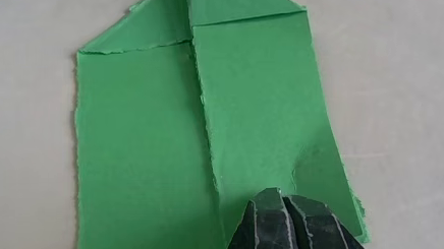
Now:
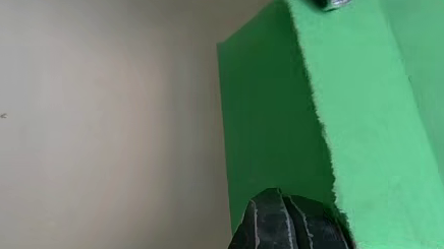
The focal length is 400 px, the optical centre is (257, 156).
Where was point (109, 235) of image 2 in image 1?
[16, 221]
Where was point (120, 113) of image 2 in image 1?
[36, 105]
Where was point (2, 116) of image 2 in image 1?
out of view
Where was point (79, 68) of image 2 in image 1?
out of view
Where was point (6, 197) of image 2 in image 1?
out of view
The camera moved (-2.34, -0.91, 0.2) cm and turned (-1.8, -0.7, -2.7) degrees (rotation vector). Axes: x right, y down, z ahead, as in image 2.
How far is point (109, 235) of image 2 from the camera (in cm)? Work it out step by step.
Same point in image 1: (16, 221)
Lens distortion: small
Corrected for the turn = (16, 221) rotated by (1.8, 0.7, 2.7) degrees = (21, 197)
Shift in x = 21 − 109 = -88 px
Pixels from centre = 21 − 257 = -236 px
Depth = (focal length × move right − pixels from centre × move ahead) ÷ shift = (400 × (-2.34) − (-236) × 0.2) ÷ (-88) = (-936 − (-47.2)) ÷ (-88) = -888.8 ÷ (-88) = 10.1 cm
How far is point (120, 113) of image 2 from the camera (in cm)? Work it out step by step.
Same point in image 1: (36, 105)
Lens distortion: small
Corrected for the turn = (36, 105) rotated by (1.8, 0.7, 2.7) degrees = (44, 82)
Shift in x = 44 − 120 = -76 px
Pixels from centre = 44 − 257 = -213 px
Depth = (focal length × move right − pixels from centre × move ahead) ÷ shift = (400 × (-2.34) − (-213) × 0.2) ÷ (-76) = (-936 − (-42.6)) ÷ (-76) = -893.4 ÷ (-76) = 11.8 cm
